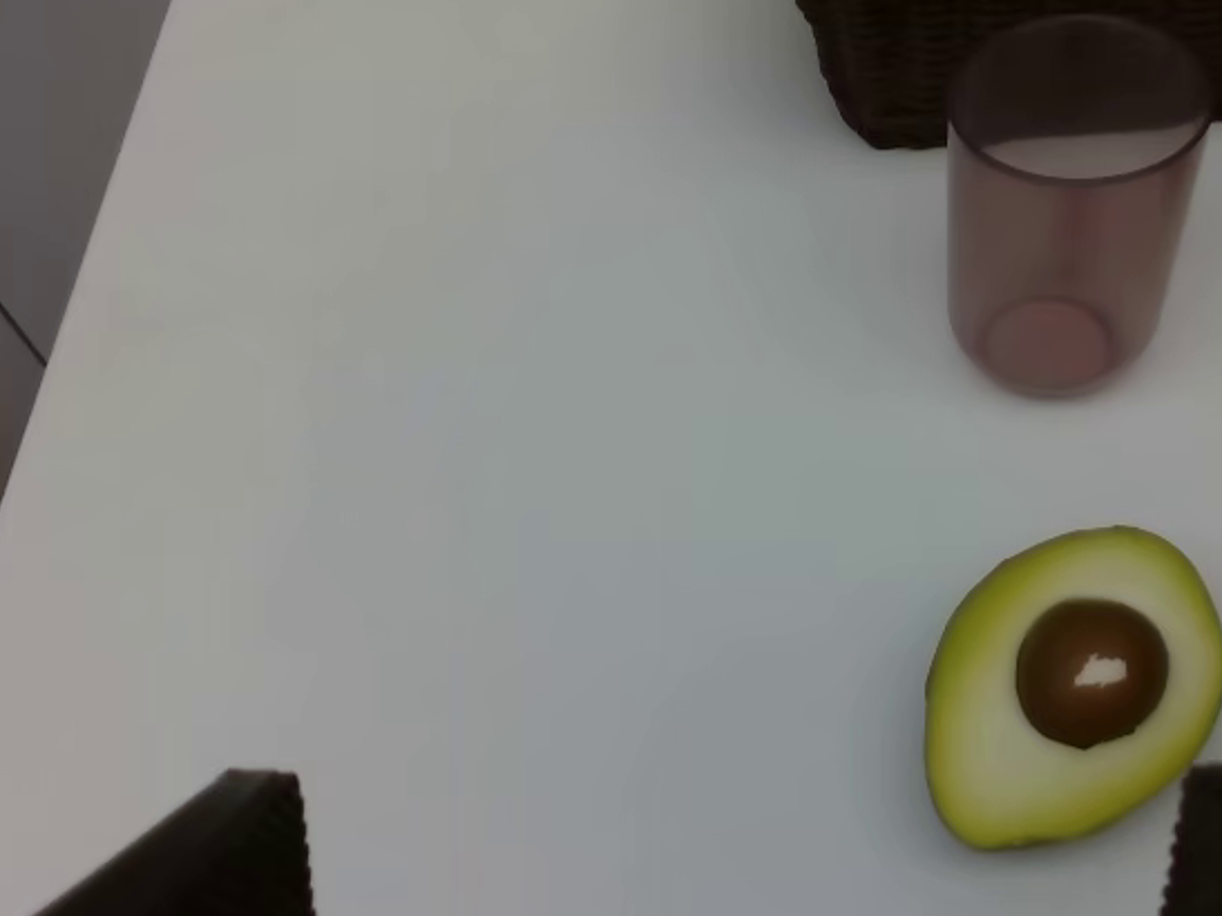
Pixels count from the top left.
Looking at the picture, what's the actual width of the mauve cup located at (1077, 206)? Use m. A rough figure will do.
0.06m

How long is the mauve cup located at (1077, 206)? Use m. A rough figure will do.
0.10m

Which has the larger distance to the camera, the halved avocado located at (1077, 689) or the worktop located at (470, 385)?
the worktop

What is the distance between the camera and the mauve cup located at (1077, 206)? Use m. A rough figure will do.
0.32m

